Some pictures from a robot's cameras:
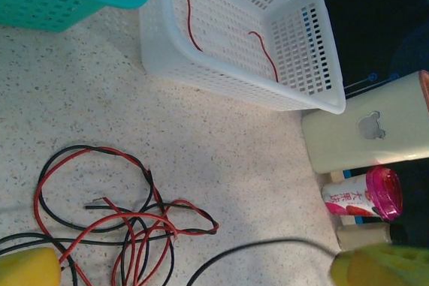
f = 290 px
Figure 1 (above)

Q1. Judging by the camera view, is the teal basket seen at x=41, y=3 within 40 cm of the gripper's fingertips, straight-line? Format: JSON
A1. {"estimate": true}

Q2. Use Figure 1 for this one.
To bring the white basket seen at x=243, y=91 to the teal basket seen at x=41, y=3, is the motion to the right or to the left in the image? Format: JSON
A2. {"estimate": "left"}

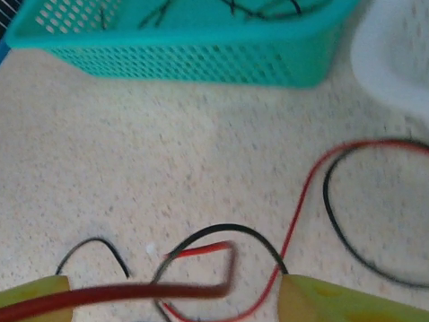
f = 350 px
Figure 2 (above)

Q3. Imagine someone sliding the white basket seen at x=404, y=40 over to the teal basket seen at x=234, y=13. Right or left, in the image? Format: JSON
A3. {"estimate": "left"}

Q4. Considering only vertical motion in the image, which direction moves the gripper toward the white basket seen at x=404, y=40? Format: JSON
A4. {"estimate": "up"}

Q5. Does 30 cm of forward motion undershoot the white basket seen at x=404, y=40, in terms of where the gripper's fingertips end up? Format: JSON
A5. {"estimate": false}

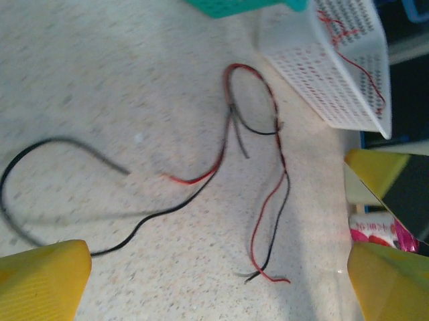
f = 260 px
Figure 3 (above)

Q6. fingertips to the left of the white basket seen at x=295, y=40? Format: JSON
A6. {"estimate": true}

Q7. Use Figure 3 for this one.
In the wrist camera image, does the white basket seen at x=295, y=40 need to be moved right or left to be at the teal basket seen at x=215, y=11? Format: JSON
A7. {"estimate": "left"}

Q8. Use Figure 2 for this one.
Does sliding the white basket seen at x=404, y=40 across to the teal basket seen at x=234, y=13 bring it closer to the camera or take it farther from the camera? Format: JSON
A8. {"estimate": "farther"}

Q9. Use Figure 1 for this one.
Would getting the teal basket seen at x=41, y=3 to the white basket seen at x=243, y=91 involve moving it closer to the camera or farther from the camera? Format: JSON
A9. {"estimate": "farther"}

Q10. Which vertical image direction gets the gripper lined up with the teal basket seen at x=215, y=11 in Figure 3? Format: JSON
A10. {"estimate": "up"}

